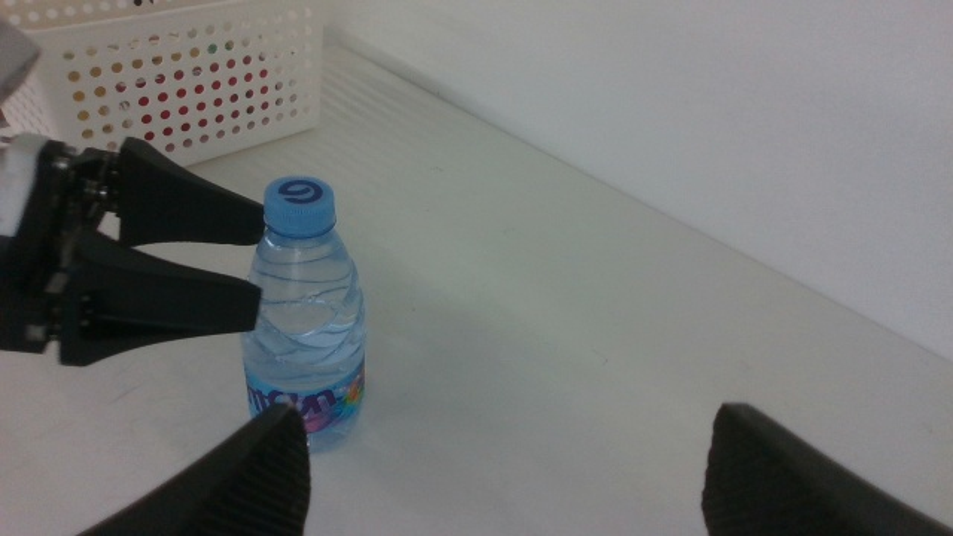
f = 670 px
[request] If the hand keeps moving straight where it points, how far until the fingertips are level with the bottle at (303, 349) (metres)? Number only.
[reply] 0.189
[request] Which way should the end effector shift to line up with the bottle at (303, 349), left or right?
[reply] left
